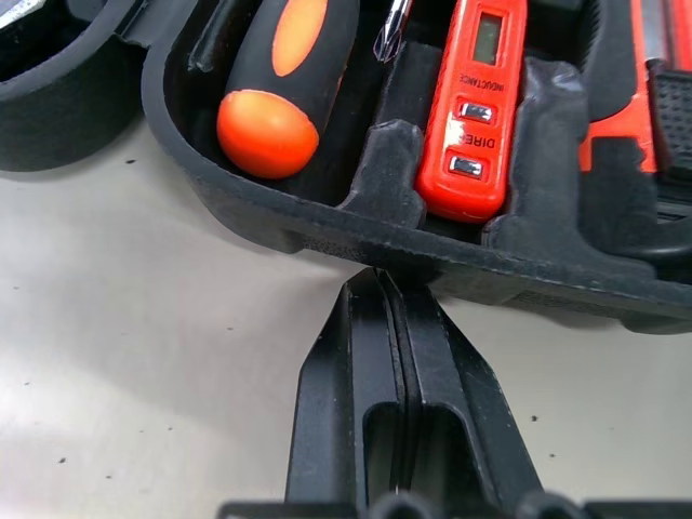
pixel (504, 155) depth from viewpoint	0.091 meters
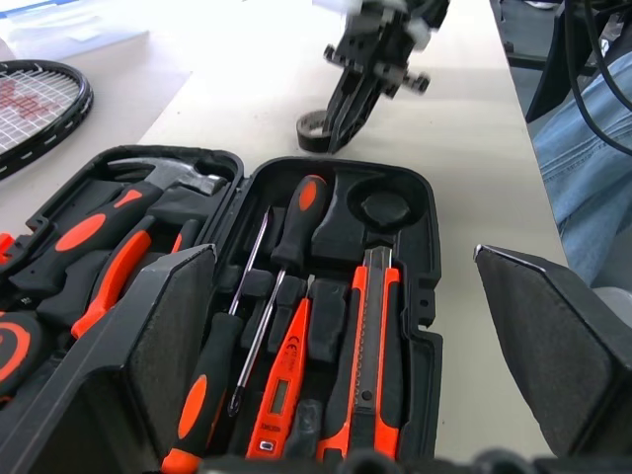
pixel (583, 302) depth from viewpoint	0.067 meters
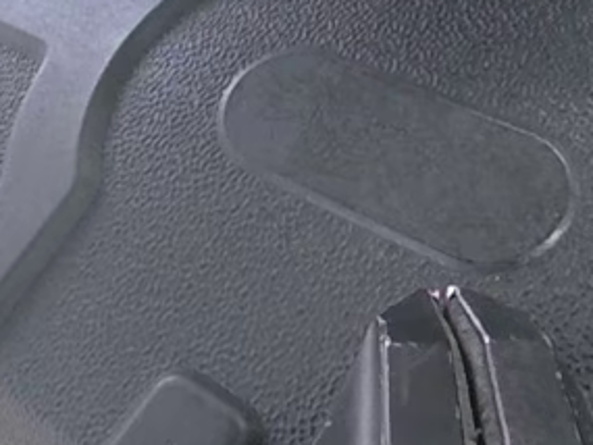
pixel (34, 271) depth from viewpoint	0.145 meters
